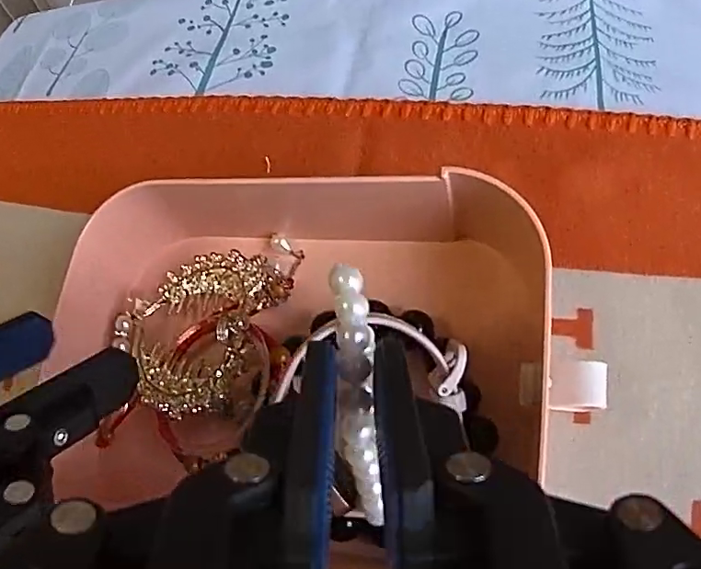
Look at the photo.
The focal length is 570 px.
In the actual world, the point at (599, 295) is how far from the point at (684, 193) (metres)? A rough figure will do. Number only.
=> 0.06
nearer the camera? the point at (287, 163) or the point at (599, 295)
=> point at (599, 295)
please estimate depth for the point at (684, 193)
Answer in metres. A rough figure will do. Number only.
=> 0.21
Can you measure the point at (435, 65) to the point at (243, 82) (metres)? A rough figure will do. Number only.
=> 0.10
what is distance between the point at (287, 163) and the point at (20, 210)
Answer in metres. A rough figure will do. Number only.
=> 0.17
